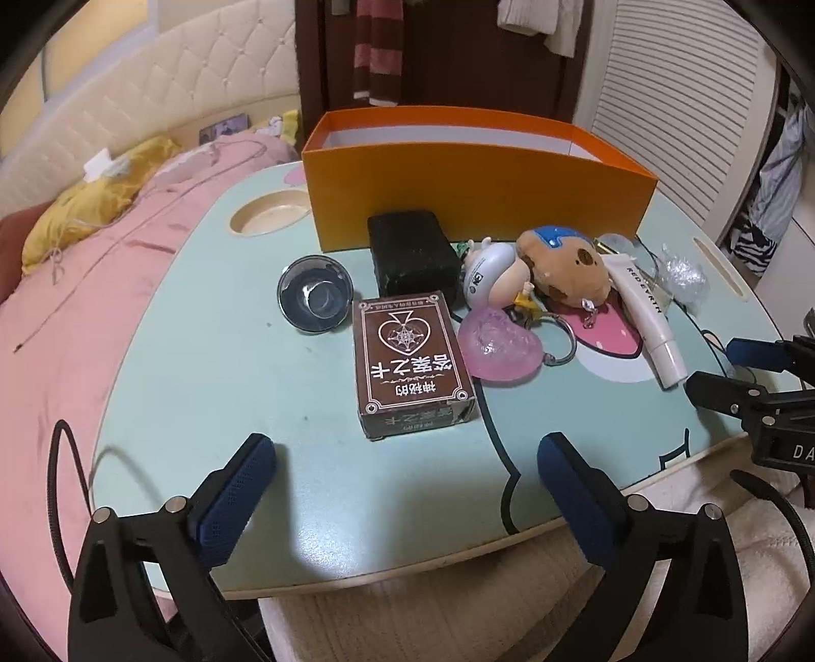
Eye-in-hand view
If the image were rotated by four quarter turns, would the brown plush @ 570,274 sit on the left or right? Right
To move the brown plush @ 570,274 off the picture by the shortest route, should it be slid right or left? Right
